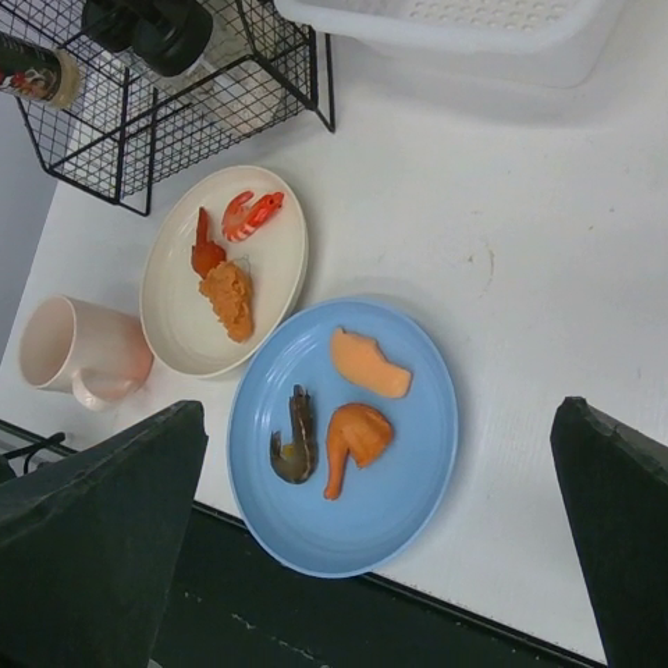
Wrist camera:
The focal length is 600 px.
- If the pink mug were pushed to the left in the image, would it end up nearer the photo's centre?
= no
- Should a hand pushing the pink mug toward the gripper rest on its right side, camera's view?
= no
